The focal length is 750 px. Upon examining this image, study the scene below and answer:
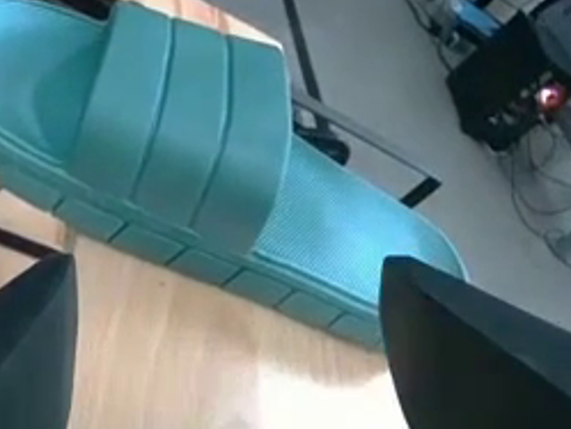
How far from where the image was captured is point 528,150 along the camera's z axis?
3.543 m

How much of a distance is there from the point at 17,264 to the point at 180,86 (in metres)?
0.215

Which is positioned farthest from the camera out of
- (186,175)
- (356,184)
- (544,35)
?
(544,35)

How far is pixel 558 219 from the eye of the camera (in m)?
3.311

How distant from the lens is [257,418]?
47.8 cm

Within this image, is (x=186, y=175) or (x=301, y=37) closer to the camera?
(x=186, y=175)

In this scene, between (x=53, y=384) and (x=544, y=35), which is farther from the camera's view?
(x=544, y=35)

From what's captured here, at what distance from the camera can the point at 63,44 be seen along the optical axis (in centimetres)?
27.6

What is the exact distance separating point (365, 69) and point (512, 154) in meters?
0.848

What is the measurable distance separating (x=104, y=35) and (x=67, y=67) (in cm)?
1.8

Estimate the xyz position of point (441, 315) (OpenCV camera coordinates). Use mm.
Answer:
(18, 12, 94)

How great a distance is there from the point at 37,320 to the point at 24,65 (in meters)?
0.200

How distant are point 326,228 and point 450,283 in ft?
0.734

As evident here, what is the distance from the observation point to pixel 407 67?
3450mm

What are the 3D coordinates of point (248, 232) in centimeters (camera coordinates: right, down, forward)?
(-1.4, 0.6, 26.9)

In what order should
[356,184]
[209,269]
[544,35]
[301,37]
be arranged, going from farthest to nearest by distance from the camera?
[544,35], [301,37], [356,184], [209,269]

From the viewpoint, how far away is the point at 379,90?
311.0 centimetres

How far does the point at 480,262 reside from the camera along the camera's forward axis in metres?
2.737

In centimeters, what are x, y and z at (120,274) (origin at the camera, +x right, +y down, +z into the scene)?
(-10.6, 3.8, 47.1)

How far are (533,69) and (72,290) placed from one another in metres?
3.387

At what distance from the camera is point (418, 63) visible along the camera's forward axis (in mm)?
3574

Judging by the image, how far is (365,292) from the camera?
31.8 centimetres

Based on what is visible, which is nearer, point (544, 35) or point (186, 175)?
point (186, 175)
